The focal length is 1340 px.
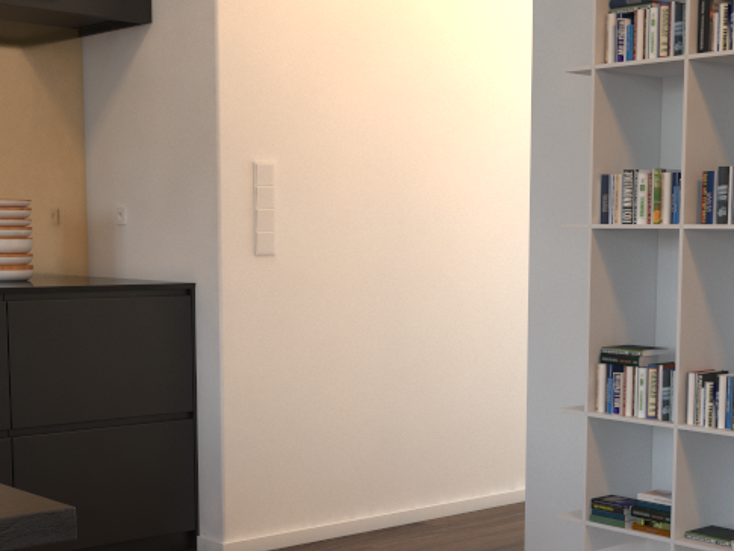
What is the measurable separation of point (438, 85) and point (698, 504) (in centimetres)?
249

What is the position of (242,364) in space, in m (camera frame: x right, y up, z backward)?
(-0.40, -0.29, -4.36)

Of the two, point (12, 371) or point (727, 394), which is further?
point (12, 371)

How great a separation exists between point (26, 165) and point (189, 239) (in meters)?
0.75

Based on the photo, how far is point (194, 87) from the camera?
437cm

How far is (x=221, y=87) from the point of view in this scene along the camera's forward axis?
4.29 m

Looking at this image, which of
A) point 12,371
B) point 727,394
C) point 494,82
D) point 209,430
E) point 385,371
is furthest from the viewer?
point 494,82

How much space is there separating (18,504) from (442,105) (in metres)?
3.24

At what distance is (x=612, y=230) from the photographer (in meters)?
2.85

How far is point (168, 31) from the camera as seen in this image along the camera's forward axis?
14.7 ft

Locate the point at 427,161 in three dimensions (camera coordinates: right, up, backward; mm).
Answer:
(219, 405, -4845)

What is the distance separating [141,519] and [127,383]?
1.45ft

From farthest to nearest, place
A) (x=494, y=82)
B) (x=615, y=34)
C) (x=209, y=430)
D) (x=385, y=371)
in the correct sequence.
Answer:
(x=494, y=82), (x=385, y=371), (x=209, y=430), (x=615, y=34)

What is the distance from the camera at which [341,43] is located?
15.0 feet

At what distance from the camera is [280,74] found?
443 cm

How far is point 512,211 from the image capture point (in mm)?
5132

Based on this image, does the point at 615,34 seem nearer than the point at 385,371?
Yes

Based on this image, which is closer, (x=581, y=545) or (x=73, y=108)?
(x=581, y=545)

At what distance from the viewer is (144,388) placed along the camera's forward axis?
4295 mm

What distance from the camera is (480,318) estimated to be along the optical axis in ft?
16.5

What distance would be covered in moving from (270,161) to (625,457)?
190cm

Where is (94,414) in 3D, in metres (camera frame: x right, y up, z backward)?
(-0.84, -0.43, -4.18)

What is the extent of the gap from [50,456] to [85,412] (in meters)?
0.17
